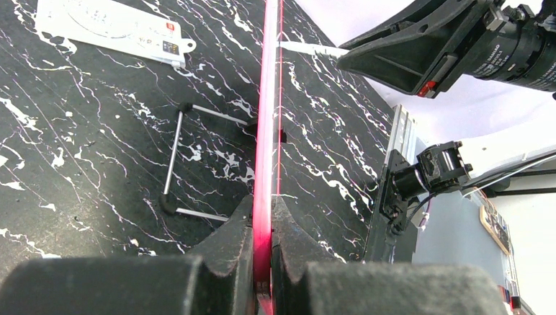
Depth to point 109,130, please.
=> 34.1 cm.
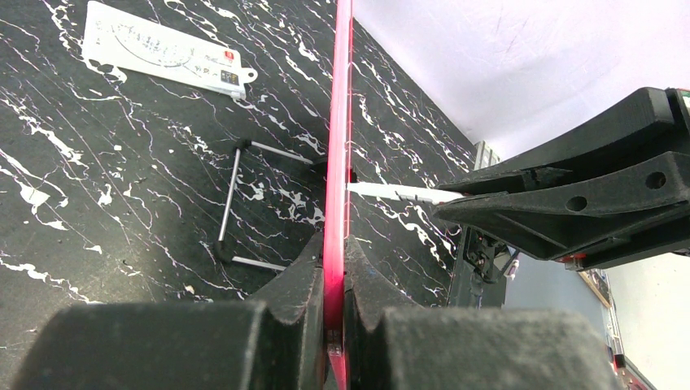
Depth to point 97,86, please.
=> 35.2 cm.
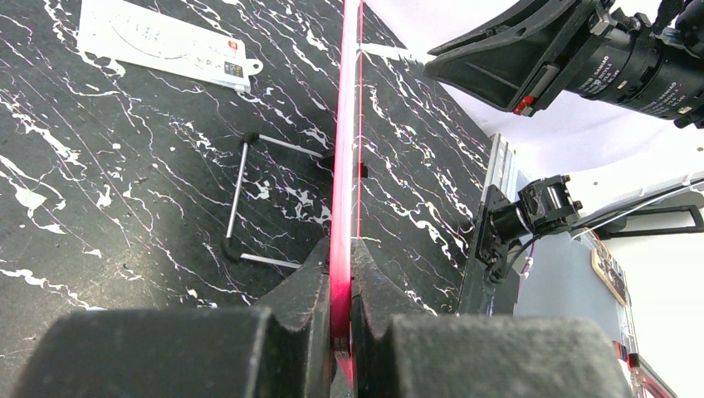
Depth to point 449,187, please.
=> 63.6 cm.
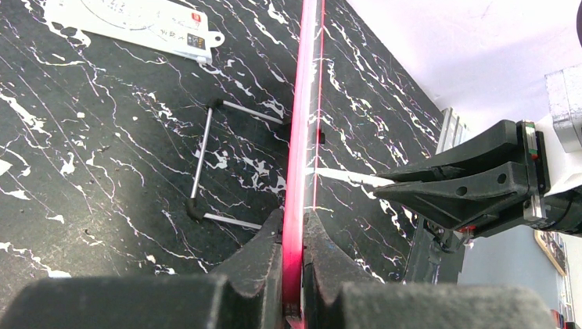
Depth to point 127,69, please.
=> 37.6 cm.
